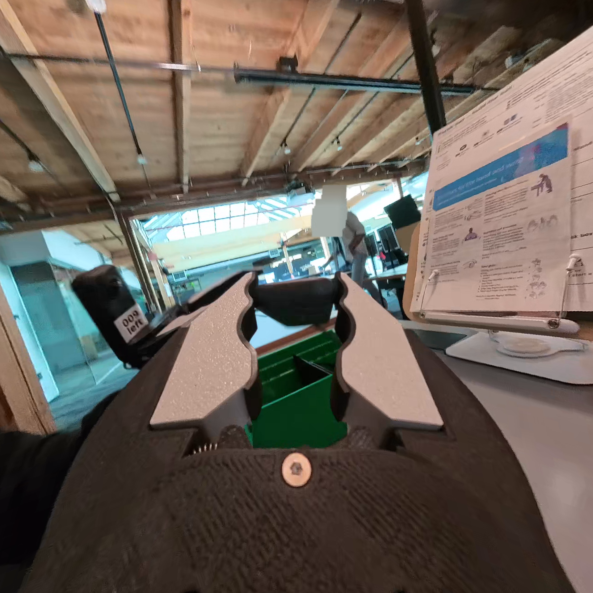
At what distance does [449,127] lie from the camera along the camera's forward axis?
563 mm

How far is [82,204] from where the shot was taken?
4.496 metres

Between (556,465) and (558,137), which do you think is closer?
(556,465)

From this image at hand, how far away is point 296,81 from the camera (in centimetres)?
276.4

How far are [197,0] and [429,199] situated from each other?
10.007 ft

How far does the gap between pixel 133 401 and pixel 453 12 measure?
282.3 centimetres

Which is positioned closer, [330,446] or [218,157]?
[330,446]

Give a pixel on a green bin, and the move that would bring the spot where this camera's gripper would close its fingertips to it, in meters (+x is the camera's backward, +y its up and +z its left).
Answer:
[298, 401], offset (-0.175, -0.152, -0.003)

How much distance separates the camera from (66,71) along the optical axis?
242.7 centimetres

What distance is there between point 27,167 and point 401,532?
17.746ft

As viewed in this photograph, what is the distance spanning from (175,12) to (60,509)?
3.345 m

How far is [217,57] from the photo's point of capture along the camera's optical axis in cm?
269.8

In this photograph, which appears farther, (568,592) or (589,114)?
(589,114)

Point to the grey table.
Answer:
[513, 433]

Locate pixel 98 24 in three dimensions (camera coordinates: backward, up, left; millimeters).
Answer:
(-2048, 2241, 1634)

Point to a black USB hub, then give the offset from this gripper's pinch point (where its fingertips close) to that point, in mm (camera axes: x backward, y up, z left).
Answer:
(295,301), offset (24, -17, 1)

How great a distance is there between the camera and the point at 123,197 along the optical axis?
4.780m

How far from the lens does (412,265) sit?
0.558 m

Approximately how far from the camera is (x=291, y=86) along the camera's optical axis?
3036 millimetres

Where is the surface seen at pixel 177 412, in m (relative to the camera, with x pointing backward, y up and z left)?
(-0.064, -0.030, 0.030)
